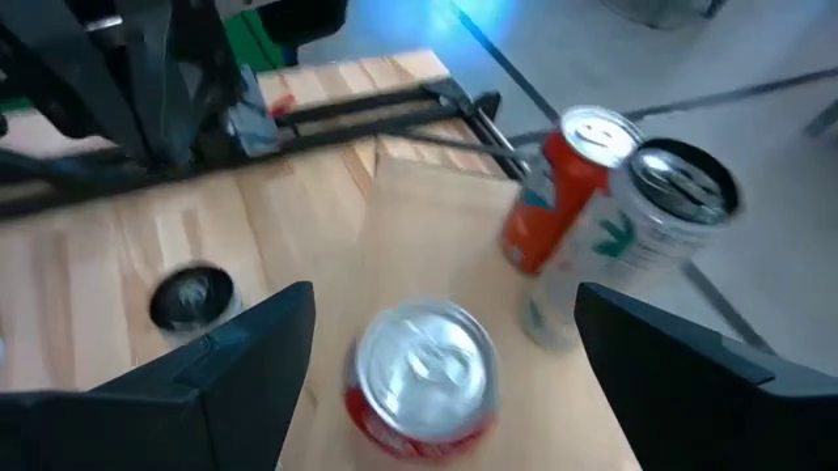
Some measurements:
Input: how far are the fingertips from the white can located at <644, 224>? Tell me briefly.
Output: roughly 0.125 m
